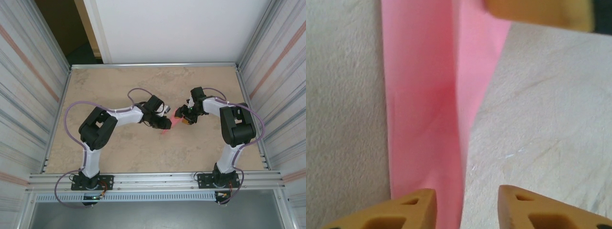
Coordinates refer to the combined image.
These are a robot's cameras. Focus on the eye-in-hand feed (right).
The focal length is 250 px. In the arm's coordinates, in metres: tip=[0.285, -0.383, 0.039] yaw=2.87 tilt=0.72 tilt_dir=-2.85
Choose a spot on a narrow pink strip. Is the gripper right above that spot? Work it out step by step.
Narrow pink strip: pixel (421, 81)
Going straight down, the gripper lands at: (436, 179)
Gap right in the picture: about -0.008 m
Gap up in the picture: about 0.043 m
Picture right, in the arm's axes = (cos(yaw), sin(yaw)) = (cos(2.87), sin(2.87)) = (-0.963, 0.268)
Picture up, in the arm's axes = (-sin(yaw), cos(yaw)) = (-0.268, -0.963)
Move = gap right * picture right + gap up * picture up = -0.008 * (-0.963, 0.268) + 0.043 * (-0.268, -0.963) = (-0.004, -0.044) m
Target = tip + move = (0.285, -0.383) + (-0.004, -0.044) = (0.281, -0.427) m
Distance to move = sqrt((-0.004)^2 + (-0.044)^2) = 0.044 m
Lined up (within 0.02 m)? 0.044 >= 0.02, so no
